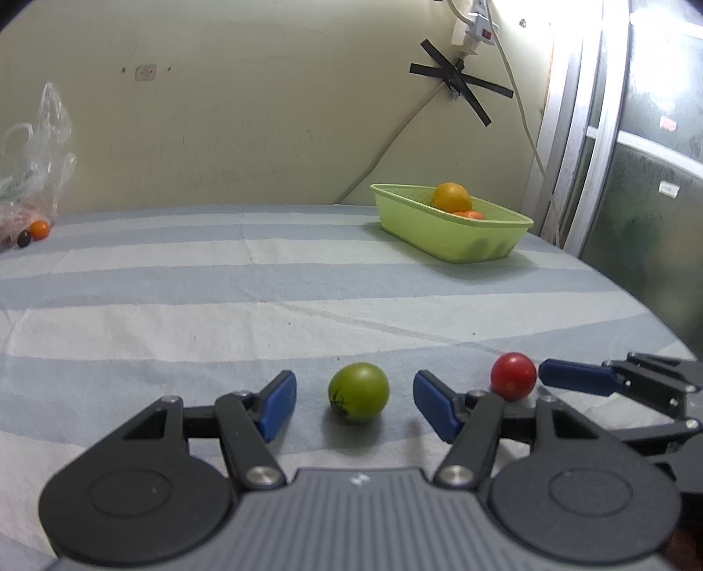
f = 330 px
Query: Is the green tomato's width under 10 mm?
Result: No.
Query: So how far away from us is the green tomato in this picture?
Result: 141 mm.
